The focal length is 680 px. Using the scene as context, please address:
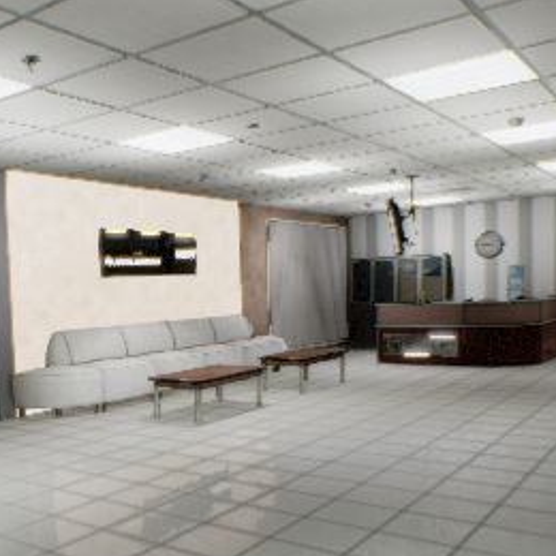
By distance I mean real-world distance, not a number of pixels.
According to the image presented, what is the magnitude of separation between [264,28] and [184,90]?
1.42 metres

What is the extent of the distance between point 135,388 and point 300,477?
4.19m

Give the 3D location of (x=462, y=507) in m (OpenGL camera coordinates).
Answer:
(1.25, -1.66, -5.13)

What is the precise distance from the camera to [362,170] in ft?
35.5

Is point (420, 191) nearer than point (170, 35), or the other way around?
point (170, 35)

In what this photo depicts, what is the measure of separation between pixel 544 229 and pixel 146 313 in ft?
30.4

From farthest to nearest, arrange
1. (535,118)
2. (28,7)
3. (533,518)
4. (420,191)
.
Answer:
(420,191) → (535,118) → (533,518) → (28,7)

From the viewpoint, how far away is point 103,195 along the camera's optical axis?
33.8 ft

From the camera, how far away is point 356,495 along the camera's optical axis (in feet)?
17.6

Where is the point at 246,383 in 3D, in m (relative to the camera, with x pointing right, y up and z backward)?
(-0.60, -1.83, -11.62)

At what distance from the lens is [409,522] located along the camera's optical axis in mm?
4764

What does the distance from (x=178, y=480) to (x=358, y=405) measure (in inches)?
166

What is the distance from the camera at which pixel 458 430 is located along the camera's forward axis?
7819 millimetres

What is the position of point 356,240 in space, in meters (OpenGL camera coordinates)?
(1.74, 0.84, -18.14)

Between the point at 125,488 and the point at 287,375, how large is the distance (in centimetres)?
747

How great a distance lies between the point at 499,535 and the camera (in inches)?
180

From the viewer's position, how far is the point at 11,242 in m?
8.65

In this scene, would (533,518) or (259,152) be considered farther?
(259,152)

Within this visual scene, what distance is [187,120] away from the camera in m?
6.91

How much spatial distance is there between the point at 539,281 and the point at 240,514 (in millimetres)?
12810

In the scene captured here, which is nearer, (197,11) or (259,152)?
(197,11)

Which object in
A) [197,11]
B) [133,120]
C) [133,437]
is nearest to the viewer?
[197,11]

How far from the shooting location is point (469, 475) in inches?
236
